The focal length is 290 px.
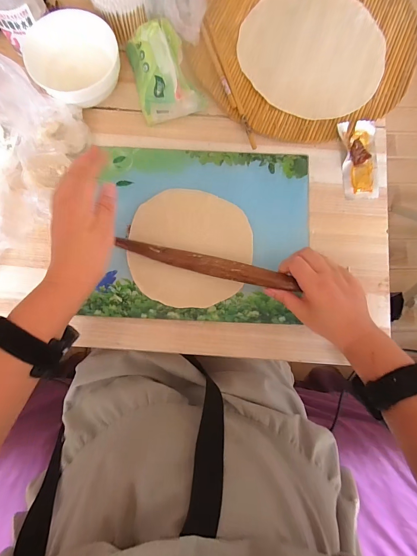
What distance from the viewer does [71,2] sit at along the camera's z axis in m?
0.43

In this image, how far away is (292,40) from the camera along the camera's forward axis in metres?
0.44

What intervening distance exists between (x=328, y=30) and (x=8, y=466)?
0.84m

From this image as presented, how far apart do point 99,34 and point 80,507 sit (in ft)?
2.01

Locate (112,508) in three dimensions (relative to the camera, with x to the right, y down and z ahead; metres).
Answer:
(-0.087, 0.206, 0.267)

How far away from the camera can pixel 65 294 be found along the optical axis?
0.877 feet

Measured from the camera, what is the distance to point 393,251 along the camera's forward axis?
1050 mm

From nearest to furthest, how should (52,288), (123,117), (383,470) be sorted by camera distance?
1. (52,288)
2. (123,117)
3. (383,470)

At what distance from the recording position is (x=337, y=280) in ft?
1.17

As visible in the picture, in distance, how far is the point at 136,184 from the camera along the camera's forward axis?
0.41 metres

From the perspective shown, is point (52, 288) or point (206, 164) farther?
point (206, 164)

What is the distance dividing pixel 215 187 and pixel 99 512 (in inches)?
15.75

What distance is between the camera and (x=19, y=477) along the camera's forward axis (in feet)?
1.49

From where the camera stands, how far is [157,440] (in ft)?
1.07

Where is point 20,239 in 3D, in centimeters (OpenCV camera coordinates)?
(-24.7, -5.1, 36.6)

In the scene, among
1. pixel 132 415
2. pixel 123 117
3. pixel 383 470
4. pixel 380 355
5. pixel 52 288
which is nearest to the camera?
pixel 52 288

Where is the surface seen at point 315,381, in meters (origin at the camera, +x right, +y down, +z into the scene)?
(0.273, 0.265, 0.782)

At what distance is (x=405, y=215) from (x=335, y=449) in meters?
0.89

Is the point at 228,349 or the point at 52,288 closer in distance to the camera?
the point at 52,288

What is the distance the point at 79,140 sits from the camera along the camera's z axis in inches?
15.27

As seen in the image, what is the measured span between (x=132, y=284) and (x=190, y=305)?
8.5cm

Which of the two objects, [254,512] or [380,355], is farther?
[380,355]

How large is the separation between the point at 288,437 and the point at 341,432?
18.2cm
